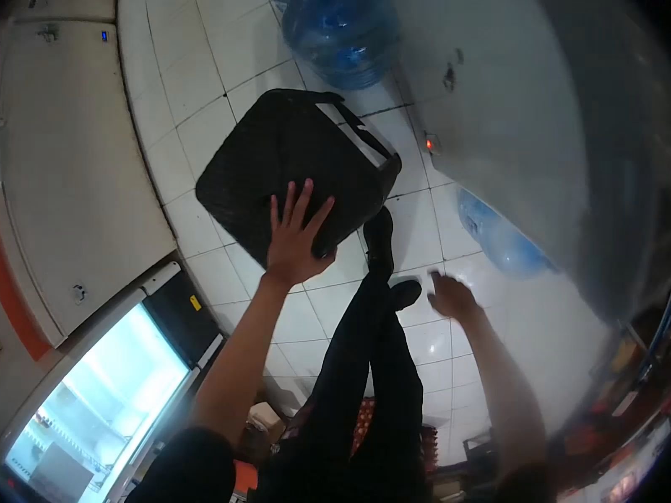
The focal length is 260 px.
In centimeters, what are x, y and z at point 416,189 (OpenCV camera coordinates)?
(29.1, -22.0, 87.3)

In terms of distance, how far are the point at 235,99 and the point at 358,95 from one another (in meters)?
0.474

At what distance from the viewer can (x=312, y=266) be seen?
0.461 m

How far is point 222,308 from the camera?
137.8 cm

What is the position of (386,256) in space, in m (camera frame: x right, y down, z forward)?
(0.184, 0.017, 0.924)

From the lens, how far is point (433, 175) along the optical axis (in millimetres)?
838

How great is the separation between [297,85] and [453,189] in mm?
663

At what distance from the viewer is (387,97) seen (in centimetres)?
74.8

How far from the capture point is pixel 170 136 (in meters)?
0.923

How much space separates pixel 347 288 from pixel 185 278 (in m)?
0.817

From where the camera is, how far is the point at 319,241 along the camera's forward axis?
0.463 metres

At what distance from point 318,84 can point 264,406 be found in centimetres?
164.7

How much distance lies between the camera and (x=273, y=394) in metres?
1.484

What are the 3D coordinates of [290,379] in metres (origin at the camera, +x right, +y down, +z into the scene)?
(-0.262, 0.774, 1.405)

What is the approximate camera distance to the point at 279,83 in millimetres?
776

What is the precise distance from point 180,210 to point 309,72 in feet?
2.834

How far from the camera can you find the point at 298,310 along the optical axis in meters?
1.203
